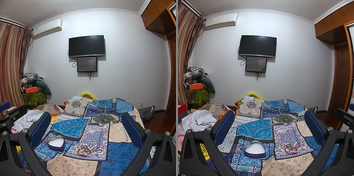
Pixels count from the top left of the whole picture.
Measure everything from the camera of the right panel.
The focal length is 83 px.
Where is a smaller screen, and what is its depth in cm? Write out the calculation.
Pixel: (256, 64)
Edges: (245, 63), (266, 65)
Size in the image = sqrt((266 - 245)^2 + (65 - 63)^2) = 21 px
True size: about 39.0 cm
Distance from the camera = focal length * true size / size in the image = 83 * 39.0 / 21 = 154.1 cm
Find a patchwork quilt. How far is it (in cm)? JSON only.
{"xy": [255, 127], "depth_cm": 49.9}
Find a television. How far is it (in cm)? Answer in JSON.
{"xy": [257, 46], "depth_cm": 149.5}
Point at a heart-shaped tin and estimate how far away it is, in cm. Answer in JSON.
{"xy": [254, 149], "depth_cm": 29.8}
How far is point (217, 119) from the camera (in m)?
0.823
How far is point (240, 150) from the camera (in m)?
0.295
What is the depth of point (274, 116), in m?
0.713
